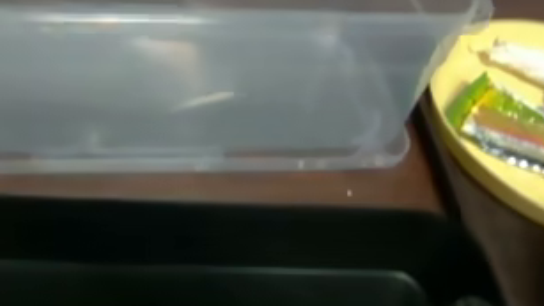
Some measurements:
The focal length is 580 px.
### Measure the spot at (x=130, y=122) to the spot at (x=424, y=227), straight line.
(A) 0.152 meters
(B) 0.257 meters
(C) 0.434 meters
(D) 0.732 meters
A

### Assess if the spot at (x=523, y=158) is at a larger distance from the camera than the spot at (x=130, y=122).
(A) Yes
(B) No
A

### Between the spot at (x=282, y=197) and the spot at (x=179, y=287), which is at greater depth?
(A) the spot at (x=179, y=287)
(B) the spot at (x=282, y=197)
B

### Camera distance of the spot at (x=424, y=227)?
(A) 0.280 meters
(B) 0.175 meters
A

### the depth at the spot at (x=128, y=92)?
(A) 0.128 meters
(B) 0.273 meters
B

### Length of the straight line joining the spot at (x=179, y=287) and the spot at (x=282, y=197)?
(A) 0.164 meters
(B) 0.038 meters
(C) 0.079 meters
C

